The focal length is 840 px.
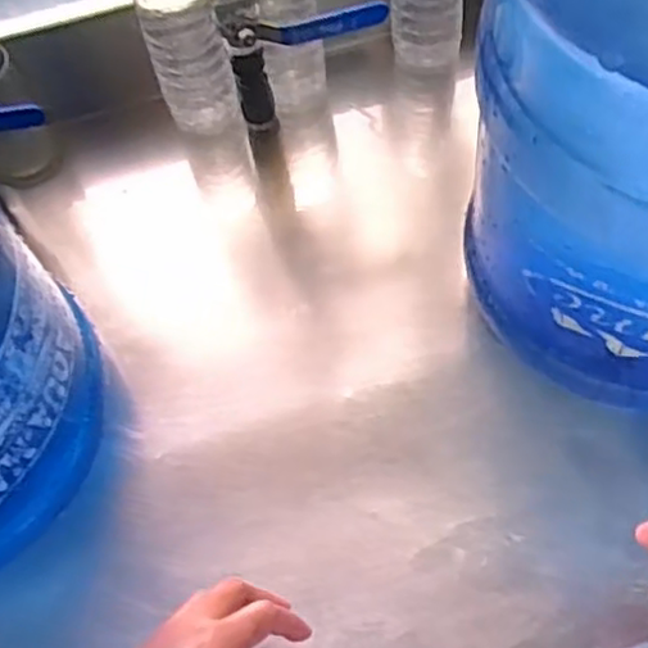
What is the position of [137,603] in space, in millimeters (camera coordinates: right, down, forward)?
(-121, 183, 557)

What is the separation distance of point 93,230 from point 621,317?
21.99 inches

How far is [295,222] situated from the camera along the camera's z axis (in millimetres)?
850

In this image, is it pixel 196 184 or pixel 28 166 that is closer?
pixel 28 166

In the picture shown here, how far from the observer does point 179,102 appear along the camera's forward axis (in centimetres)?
72.8

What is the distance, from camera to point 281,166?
80.6 centimetres

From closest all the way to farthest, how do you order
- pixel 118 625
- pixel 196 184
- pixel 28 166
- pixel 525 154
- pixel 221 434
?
pixel 525 154 → pixel 118 625 → pixel 221 434 → pixel 28 166 → pixel 196 184

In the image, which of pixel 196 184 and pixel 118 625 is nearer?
pixel 118 625

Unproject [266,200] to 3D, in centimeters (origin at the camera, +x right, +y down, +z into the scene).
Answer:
(-5.6, -12.0, 82.3)

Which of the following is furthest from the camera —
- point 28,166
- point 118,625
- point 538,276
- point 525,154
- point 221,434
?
point 28,166

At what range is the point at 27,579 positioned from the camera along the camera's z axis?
571mm

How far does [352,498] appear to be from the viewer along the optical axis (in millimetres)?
580

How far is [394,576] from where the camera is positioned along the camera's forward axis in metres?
0.548

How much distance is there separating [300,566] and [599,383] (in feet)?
0.755

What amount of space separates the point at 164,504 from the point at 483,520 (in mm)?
219

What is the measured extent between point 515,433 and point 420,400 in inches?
2.81

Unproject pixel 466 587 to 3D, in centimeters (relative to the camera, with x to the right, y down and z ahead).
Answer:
(9.2, 17.0, 53.9)

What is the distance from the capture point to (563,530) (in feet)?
1.820

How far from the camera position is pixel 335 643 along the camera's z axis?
0.534 m

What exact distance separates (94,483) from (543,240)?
0.349 m

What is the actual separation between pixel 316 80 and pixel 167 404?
0.320 metres

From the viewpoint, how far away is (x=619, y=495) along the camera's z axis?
0.565m
